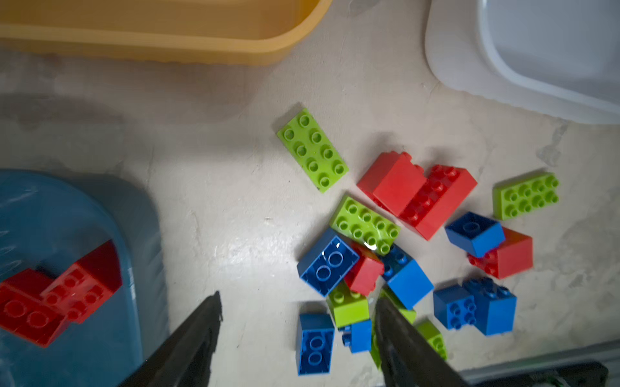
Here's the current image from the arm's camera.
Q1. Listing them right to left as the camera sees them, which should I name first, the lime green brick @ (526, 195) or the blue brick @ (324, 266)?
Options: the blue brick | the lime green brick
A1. the lime green brick

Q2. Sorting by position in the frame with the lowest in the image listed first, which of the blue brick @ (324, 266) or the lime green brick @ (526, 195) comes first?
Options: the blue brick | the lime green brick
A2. the blue brick

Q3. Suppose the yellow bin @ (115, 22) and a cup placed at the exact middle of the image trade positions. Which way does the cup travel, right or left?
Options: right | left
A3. left

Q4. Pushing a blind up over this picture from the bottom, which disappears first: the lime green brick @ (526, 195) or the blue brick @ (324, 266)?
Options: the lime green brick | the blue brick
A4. the blue brick

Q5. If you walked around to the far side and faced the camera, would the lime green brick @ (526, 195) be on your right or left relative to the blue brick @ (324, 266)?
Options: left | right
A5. left

